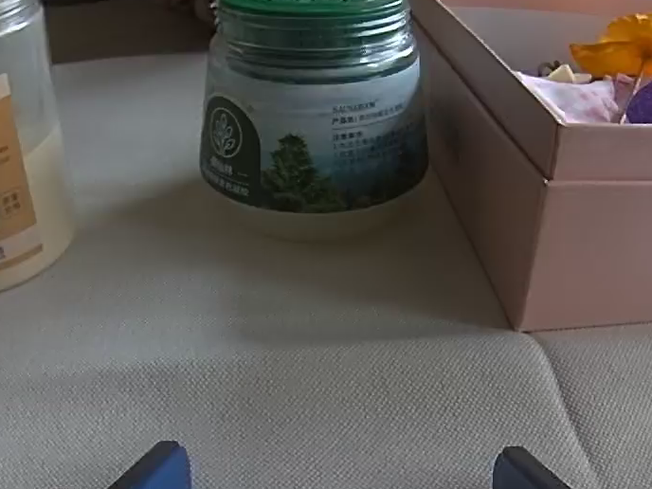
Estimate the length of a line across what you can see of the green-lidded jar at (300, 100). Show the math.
True size ≈ 7.5 cm
Edge pixels: (203, 100), (424, 100)
Apparent size = 424 − 203 = 221 px
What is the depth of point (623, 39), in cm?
30.1
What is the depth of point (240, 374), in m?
0.194
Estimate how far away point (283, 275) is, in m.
0.232
